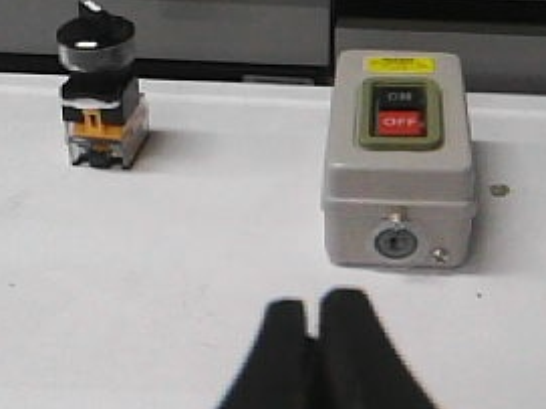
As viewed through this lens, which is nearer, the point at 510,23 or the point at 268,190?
the point at 268,190

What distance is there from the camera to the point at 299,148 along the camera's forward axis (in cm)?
47.9

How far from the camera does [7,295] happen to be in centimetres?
39.6

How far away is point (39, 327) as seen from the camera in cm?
38.1

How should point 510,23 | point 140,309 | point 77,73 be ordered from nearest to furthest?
point 140,309 < point 77,73 < point 510,23

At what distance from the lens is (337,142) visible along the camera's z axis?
38.9cm

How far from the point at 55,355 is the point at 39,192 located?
10.6 cm

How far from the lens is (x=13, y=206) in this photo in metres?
0.444

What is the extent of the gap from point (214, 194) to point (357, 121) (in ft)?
0.277

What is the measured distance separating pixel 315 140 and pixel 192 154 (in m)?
0.060

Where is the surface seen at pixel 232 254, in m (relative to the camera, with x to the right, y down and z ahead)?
(-0.016, 0.020, 0.413)

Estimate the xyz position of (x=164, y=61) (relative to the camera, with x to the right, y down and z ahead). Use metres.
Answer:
(-0.060, -0.079, 0.545)

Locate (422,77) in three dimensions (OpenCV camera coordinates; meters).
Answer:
(0.065, -0.055, 0.424)

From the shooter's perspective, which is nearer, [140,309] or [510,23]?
[140,309]

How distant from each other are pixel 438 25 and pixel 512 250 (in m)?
0.150

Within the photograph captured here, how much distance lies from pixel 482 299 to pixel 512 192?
0.249 feet

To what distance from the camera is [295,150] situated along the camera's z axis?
1.566 feet

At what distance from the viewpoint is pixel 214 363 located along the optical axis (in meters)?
0.363

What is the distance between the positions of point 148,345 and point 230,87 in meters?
0.197

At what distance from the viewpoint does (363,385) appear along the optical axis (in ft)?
0.299

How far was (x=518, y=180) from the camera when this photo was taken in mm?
450

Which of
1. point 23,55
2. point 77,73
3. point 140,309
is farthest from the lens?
point 23,55
